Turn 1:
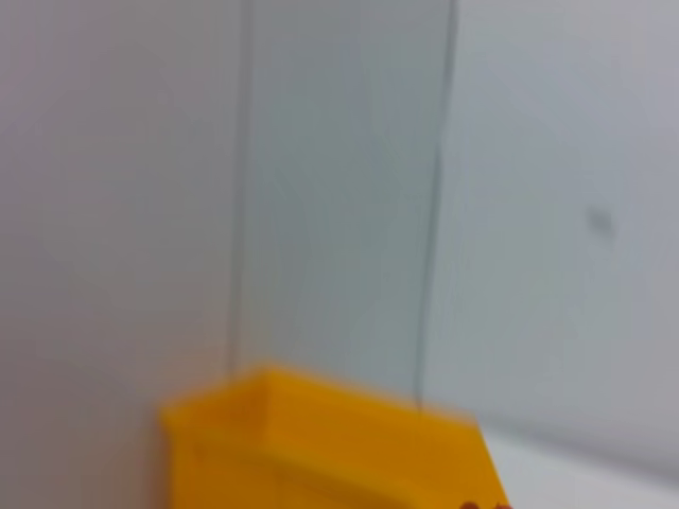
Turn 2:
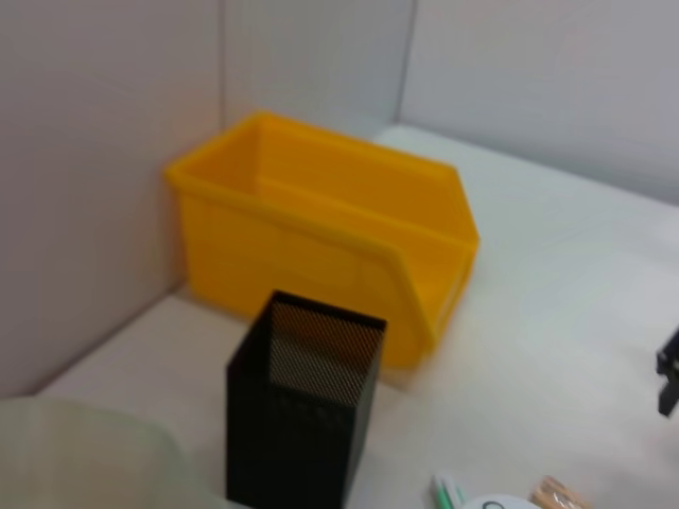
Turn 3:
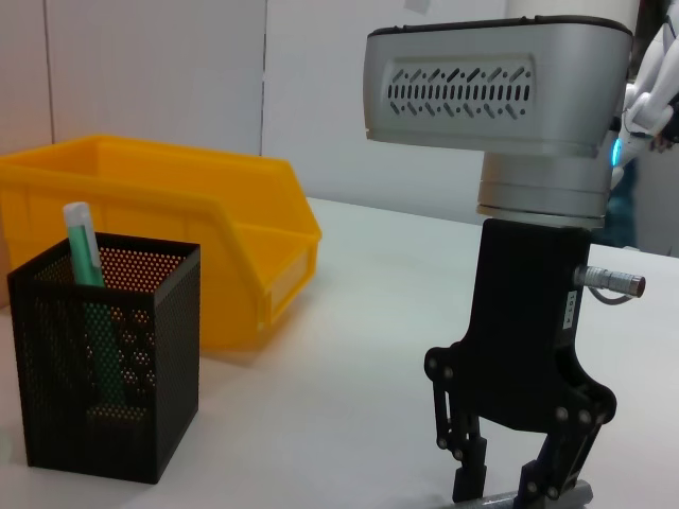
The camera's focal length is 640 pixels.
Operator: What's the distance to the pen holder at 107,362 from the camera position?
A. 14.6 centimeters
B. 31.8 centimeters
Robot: B.
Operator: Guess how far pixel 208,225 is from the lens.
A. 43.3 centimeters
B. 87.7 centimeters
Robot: A.
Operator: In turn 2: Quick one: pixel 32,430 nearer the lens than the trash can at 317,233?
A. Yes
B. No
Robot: A.
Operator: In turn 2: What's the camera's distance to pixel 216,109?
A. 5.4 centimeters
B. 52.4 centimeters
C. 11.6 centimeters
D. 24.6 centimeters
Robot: B.
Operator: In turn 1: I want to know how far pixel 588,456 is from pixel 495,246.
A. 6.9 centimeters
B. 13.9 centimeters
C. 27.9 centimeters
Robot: C.
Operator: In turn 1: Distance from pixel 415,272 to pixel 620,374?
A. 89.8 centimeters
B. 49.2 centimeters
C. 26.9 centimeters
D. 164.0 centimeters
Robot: C.
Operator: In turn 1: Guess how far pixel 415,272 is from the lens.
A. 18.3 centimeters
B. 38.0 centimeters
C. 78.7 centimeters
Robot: C.
